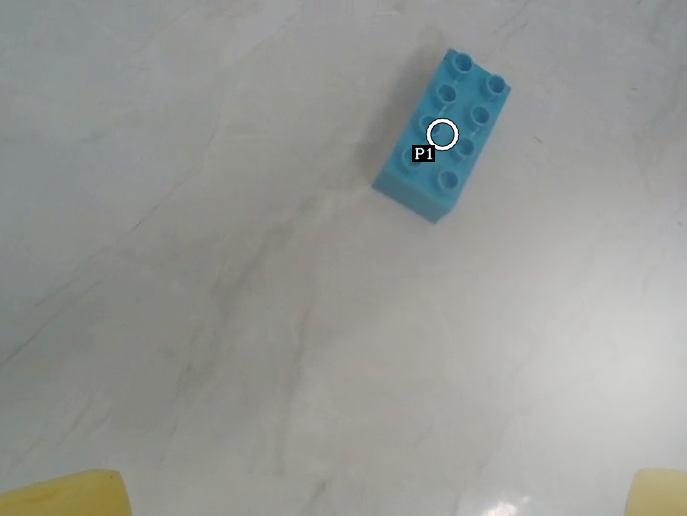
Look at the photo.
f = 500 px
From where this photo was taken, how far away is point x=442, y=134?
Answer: That's 19.8cm.
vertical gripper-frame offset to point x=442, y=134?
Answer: 4.7cm up in the tool frame.
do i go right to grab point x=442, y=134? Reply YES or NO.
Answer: YES
